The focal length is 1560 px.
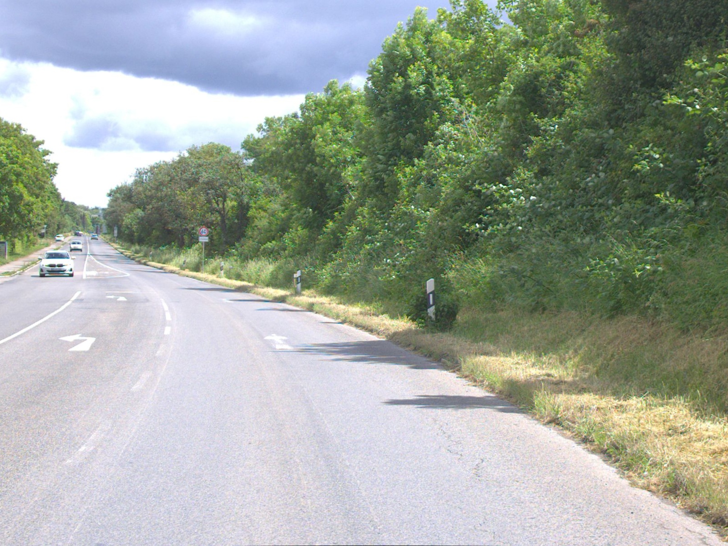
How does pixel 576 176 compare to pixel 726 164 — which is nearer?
pixel 726 164

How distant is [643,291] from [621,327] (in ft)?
2.00

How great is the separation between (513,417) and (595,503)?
472 cm

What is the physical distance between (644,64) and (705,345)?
399 inches

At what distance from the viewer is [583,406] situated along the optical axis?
44.1 ft

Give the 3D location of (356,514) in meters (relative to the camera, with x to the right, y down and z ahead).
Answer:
(-0.04, 1.37, 8.87)

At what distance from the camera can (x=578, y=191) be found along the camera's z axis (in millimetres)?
27543

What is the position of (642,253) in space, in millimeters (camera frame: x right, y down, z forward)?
(3217, -224, 18034)

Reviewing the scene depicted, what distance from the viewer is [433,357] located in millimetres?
21695

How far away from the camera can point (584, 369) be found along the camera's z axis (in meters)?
17.0

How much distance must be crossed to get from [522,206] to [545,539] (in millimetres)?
19791

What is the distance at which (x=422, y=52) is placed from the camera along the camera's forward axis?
51.9 metres

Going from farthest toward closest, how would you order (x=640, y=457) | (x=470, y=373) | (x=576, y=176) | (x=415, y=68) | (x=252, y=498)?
(x=415, y=68) > (x=576, y=176) > (x=470, y=373) > (x=640, y=457) > (x=252, y=498)

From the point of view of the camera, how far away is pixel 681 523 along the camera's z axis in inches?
344

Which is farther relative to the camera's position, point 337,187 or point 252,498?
point 337,187

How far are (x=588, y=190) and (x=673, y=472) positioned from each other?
17.5 meters

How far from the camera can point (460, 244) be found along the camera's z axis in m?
33.6

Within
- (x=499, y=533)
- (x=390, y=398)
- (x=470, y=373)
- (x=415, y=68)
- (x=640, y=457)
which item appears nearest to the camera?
(x=499, y=533)

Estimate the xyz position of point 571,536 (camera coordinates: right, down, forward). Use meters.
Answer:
(1.11, 1.40, 8.36)

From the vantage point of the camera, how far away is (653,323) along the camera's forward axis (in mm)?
18306

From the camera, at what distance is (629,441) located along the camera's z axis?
37.0 feet

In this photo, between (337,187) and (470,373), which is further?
(337,187)

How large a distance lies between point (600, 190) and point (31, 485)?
17357mm
